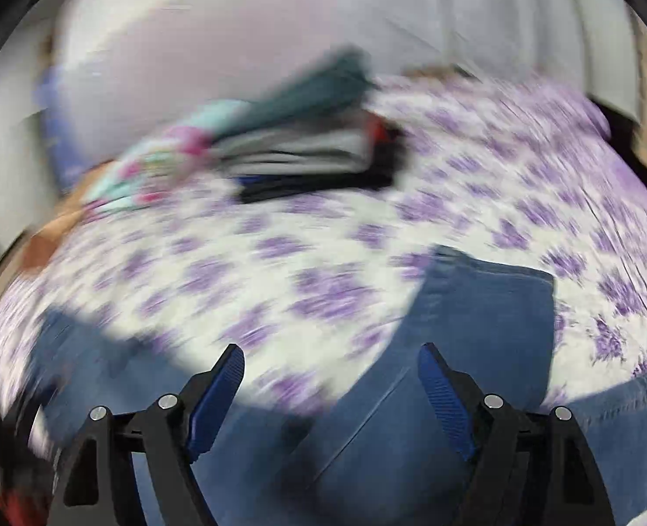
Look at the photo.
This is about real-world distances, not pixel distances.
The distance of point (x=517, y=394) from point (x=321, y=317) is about 16.3 centimetres.
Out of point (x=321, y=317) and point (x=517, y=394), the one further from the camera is point (x=321, y=317).
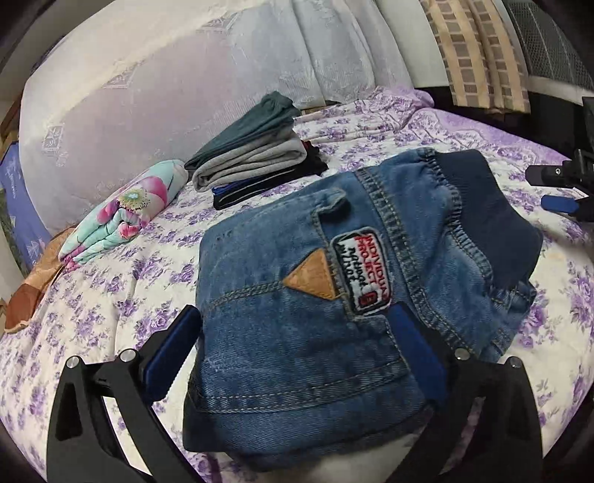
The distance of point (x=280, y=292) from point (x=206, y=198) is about 49.1 centimetres.
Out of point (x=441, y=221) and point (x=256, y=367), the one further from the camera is point (x=441, y=221).
